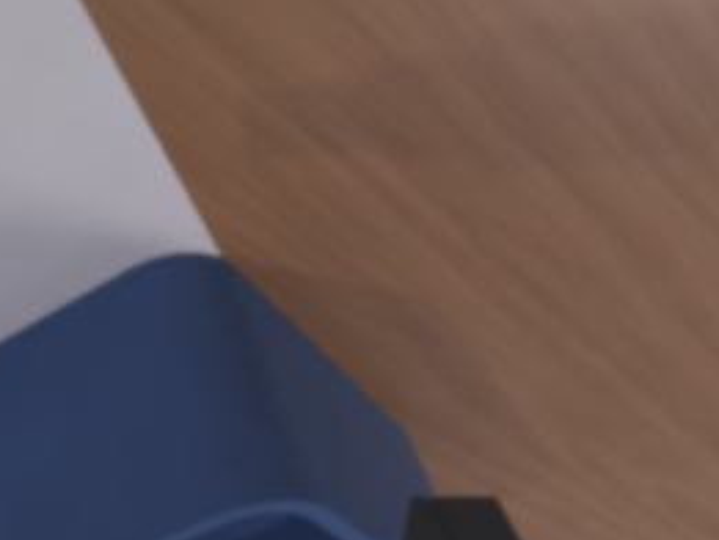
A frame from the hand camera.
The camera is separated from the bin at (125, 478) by 0.245 m.
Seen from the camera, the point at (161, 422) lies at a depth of 0.248 m.
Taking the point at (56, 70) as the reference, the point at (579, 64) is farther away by 0.062 m.
